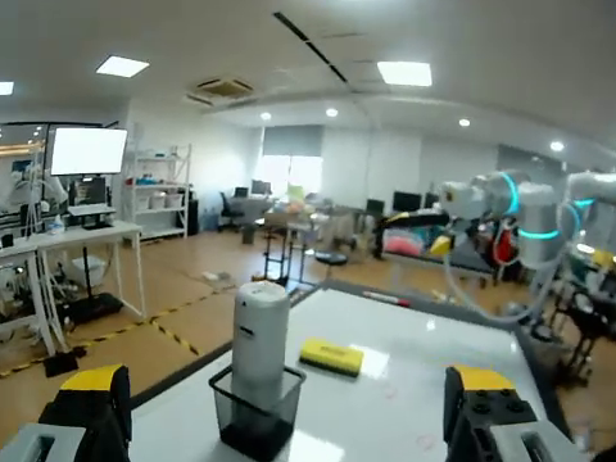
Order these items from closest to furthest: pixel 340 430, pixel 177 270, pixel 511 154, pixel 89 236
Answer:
pixel 340 430 → pixel 89 236 → pixel 177 270 → pixel 511 154

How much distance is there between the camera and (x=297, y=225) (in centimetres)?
226.2

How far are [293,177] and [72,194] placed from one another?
4.38 metres

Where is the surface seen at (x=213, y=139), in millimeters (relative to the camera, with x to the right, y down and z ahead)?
(-1910, -1929, 5166)

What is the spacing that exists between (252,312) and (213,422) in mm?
193

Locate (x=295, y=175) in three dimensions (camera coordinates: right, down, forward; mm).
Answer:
(-240, -1141, 5474)

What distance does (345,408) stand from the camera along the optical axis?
32.2 centimetres

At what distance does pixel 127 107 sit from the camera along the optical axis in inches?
140.77

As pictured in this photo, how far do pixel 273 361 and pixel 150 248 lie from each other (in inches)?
166.80

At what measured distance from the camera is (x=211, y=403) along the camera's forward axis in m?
0.30

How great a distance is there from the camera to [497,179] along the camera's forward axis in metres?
0.50

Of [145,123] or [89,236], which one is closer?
[89,236]

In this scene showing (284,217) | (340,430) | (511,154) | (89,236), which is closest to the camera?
(340,430)

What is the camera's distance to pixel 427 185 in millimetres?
4575

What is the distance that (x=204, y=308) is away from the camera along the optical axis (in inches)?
84.78

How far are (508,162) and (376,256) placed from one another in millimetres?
3170

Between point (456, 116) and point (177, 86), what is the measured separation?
14.231 feet

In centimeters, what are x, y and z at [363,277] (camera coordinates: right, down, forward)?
(74.6, 61.5, 353.0)

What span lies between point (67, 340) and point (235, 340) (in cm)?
198.7

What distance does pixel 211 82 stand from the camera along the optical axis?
11.310 ft

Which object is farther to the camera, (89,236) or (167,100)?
(167,100)

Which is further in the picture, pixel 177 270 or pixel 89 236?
pixel 177 270

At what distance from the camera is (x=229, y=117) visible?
512.3 cm
